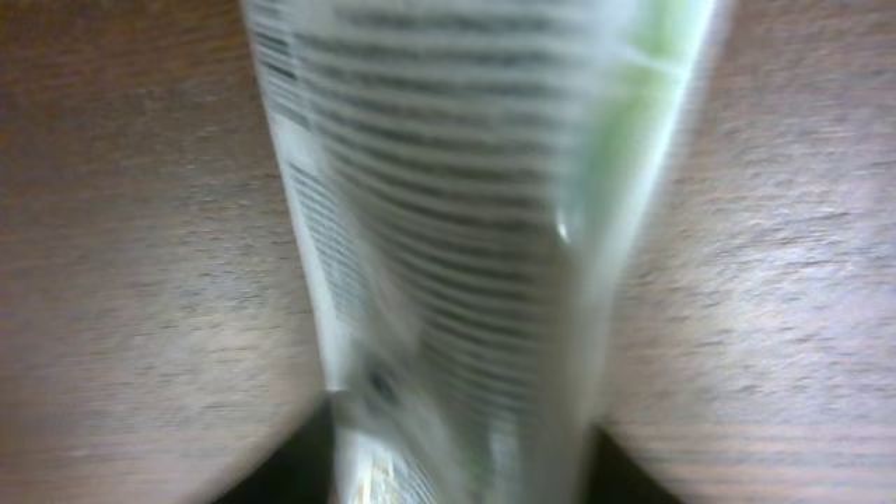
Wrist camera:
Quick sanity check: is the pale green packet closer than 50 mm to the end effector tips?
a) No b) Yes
a
